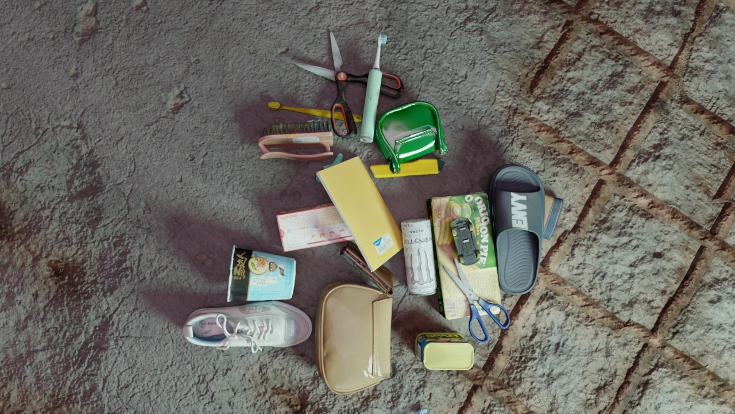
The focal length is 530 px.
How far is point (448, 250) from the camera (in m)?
1.012
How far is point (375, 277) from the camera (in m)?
0.994
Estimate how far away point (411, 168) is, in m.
1.059
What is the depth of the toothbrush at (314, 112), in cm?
105.7
